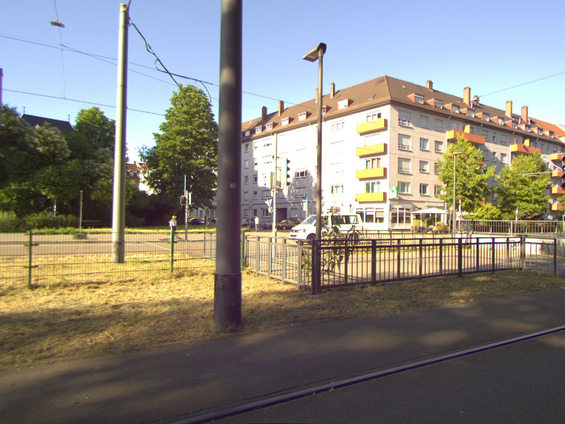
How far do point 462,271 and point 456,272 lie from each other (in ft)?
0.73

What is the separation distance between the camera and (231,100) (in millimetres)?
4411

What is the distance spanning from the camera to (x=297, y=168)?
54.4 meters

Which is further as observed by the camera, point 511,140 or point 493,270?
point 511,140

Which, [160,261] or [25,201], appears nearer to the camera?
[160,261]

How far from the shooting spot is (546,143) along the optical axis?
62.7 metres

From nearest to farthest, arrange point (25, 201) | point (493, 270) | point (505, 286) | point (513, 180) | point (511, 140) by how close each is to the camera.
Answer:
point (505, 286)
point (493, 270)
point (25, 201)
point (513, 180)
point (511, 140)

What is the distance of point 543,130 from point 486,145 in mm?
19661

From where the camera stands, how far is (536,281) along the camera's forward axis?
23.8 feet

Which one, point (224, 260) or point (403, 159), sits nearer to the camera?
point (224, 260)

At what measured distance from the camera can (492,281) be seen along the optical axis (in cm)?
690

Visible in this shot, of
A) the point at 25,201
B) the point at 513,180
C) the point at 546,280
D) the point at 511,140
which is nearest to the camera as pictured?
the point at 546,280

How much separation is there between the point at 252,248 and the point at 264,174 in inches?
202

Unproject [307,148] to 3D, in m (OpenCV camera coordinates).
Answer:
(3.74, -9.22, 52.89)

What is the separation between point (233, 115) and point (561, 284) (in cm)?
730

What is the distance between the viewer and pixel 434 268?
8.19 metres

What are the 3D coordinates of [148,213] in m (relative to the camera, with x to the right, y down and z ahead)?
(-15.85, 0.19, 41.03)

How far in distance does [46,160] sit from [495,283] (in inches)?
1201

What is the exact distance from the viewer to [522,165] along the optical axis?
39870 millimetres

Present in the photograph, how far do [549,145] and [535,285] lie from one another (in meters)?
72.3

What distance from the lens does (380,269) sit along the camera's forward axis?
734cm

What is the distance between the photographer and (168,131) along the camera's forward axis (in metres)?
40.1

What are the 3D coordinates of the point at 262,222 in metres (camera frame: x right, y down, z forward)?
(-0.47, 0.23, 7.94)
